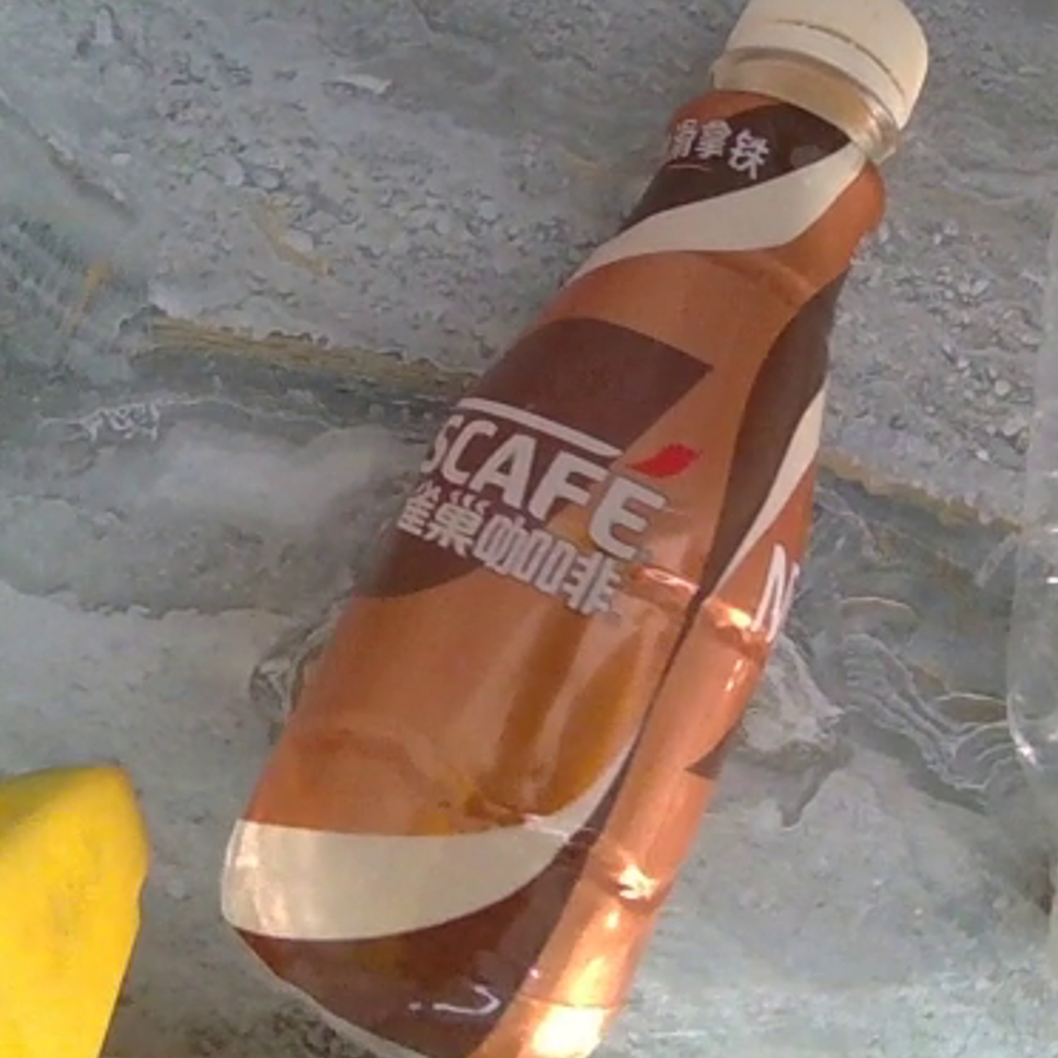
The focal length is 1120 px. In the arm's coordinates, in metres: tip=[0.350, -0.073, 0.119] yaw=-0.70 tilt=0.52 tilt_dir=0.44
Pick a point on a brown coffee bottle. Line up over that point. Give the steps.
Brown coffee bottle: pixel (584, 664)
Going straight down, the gripper lands at: (552, 698)
Offset right in the picture: about 0.005 m
Offset up in the picture: about 0.004 m
Picture right, in the arm's axes = (cos(yaw), sin(yaw)) = (cos(-0.70), sin(-0.70)) = (0.765, -0.644)
Picture up, in the arm's axes = (-sin(yaw), cos(yaw)) = (0.644, 0.765)
Move = offset right * picture right + offset up * picture up = 0.005 * (0.765, -0.644) + 0.004 * (0.644, 0.765) = (0.006, 0.000) m
Target = tip + move = (0.350, -0.073) + (0.006, 0.000) = (0.356, -0.073) m
Length of the move = sqrt(0.006^2 + 0.000^2) = 0.006 m
Lined up before the move (within 0.02 m)? 0.006 < 0.02, so yes
